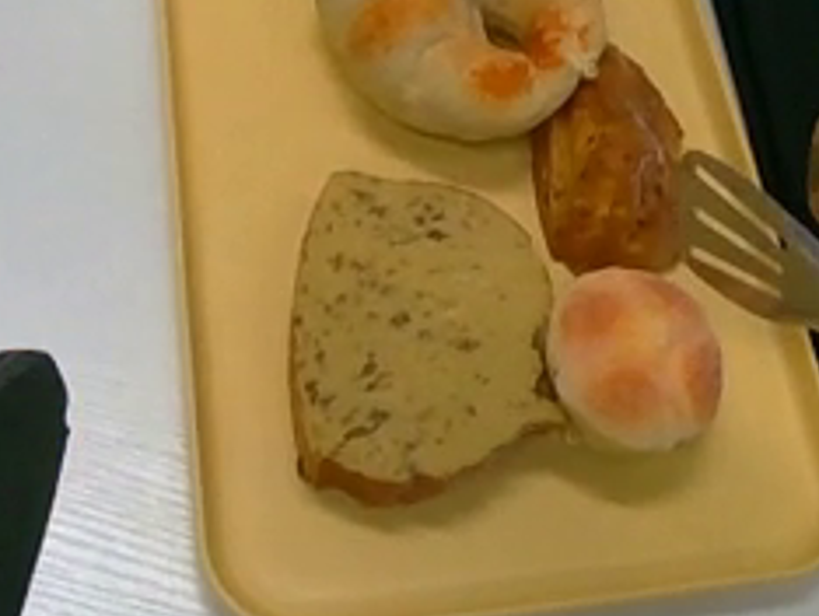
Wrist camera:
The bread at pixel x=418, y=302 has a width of eight centimetres.
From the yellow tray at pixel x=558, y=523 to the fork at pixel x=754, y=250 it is thirteen centimetres.
